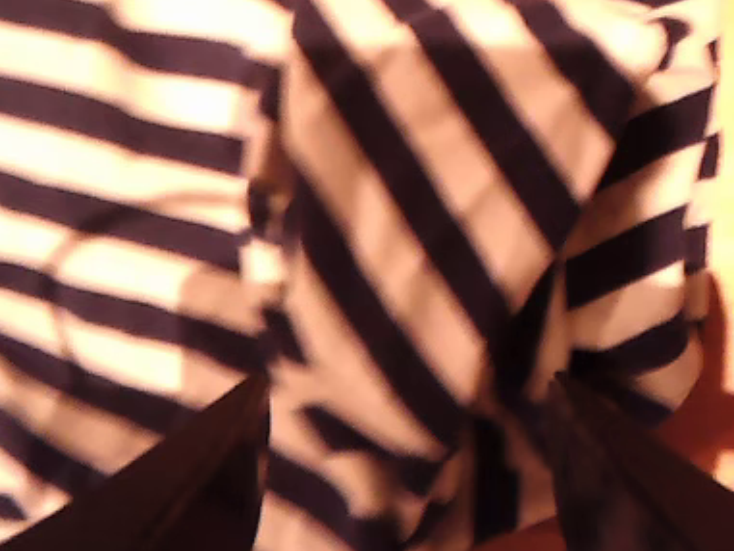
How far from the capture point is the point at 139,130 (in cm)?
21.1

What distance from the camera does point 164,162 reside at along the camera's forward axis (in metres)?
0.211

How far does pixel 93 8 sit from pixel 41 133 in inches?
1.30

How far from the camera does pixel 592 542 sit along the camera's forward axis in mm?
112

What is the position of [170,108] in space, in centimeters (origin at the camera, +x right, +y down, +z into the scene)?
(-4.7, -4.0, 21.0)

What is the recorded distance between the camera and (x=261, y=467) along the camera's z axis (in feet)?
0.406

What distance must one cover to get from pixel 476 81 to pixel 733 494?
0.085 meters

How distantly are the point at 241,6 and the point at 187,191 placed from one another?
0.150 feet

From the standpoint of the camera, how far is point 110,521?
0.090 meters

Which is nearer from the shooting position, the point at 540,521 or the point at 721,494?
the point at 721,494

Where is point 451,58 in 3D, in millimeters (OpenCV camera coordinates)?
(15, -39, 154)

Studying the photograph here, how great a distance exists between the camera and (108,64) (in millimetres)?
210

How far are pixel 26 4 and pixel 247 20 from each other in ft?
0.188

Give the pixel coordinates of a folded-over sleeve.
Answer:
(498, 157)

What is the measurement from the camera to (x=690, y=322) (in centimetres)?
19.3

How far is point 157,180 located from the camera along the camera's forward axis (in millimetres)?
212
